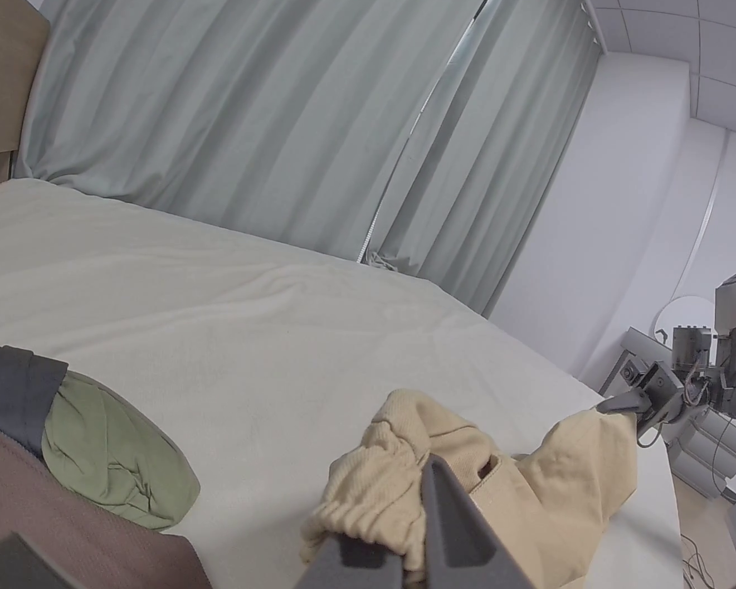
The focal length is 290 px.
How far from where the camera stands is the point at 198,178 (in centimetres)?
91.2

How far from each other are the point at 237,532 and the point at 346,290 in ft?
2.398

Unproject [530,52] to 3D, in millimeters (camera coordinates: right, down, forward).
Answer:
(919, -1484, 1258)

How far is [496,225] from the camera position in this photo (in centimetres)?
180.2

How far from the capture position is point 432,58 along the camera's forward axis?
1083mm

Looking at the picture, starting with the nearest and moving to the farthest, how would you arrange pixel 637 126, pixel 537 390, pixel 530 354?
1. pixel 537 390
2. pixel 530 354
3. pixel 637 126

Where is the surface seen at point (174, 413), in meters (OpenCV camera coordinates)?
(-0.198, 0.116, 0.252)

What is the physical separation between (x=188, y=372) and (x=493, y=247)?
6.314 feet

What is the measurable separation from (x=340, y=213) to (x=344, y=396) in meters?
1.017

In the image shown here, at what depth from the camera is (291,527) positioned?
0.194 m

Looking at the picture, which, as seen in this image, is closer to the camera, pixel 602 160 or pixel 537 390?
pixel 537 390

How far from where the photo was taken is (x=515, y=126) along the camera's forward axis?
4.965ft

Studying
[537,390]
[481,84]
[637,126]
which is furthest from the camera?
[637,126]

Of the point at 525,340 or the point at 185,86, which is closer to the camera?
the point at 185,86

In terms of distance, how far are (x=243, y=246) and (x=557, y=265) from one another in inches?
82.24

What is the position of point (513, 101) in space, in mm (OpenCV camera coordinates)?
(827, -1159, 1389)

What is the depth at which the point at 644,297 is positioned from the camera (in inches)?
67.88

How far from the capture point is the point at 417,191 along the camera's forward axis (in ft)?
4.605

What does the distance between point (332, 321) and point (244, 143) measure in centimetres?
76.9

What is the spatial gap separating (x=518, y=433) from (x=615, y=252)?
2.030 m

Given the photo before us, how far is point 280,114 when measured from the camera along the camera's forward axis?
0.944 meters

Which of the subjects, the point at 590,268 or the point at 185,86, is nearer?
the point at 185,86

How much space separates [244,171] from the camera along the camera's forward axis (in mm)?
989
